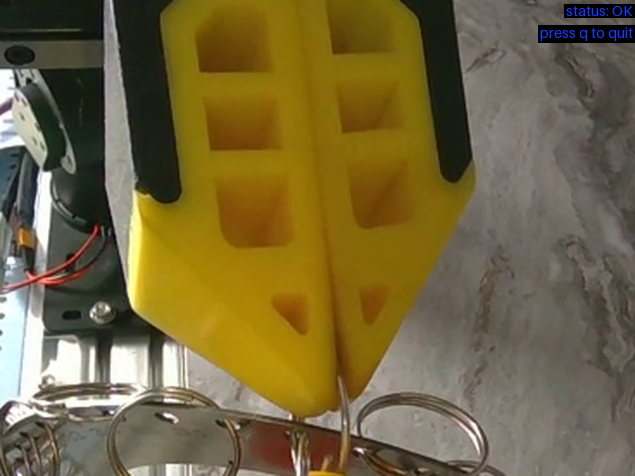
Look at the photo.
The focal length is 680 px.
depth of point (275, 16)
94 mm
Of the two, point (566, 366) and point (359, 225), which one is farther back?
point (566, 366)
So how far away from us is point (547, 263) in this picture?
470 mm
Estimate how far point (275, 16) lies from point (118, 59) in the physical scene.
22 mm
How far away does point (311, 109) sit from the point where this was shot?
95 mm
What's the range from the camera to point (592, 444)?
399 mm
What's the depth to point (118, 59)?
88 mm
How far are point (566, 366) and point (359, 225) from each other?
366 mm
